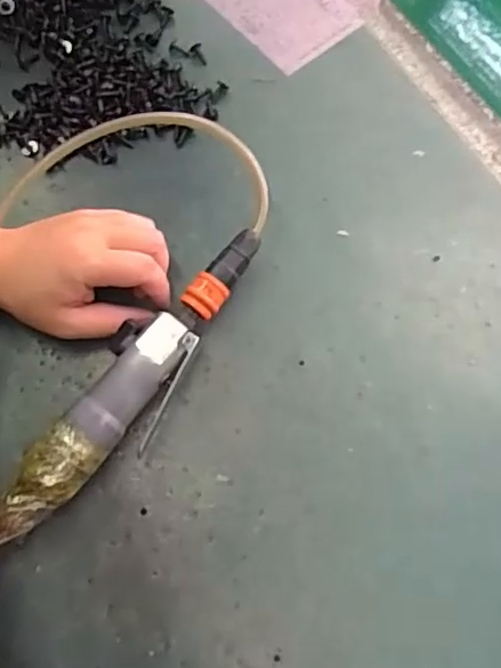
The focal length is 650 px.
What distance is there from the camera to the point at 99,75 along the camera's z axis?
0.55 m

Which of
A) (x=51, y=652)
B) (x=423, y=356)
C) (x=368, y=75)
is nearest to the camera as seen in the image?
(x=51, y=652)

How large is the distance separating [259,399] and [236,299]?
7.8 cm

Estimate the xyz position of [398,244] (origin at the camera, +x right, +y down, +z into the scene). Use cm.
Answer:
(11.8, -7.5, 51.8)

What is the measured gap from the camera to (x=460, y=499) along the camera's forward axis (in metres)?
0.46

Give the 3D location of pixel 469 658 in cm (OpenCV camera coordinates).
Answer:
(13.4, 19.3, 43.7)

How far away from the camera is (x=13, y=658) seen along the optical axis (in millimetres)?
434

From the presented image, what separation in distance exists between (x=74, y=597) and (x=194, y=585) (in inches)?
3.07

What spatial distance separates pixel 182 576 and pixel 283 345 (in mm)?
170

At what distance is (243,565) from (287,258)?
0.22 metres

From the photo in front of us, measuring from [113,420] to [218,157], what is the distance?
9.37 inches

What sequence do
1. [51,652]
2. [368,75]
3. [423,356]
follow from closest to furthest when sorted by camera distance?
1. [51,652]
2. [423,356]
3. [368,75]

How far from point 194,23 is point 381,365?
36.5 centimetres

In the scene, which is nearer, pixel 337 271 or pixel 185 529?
pixel 185 529

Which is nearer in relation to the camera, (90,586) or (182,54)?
(90,586)

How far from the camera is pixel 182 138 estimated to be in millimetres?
543

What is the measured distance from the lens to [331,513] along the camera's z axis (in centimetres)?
45.9

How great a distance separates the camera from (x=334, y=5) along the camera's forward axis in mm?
595

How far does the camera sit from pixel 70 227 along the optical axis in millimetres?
460

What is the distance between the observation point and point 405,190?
20.92 inches

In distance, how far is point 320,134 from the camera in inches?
21.51

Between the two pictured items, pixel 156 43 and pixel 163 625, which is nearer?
pixel 163 625

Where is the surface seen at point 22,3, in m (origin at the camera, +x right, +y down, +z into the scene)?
(-0.221, -0.320, 0.579)
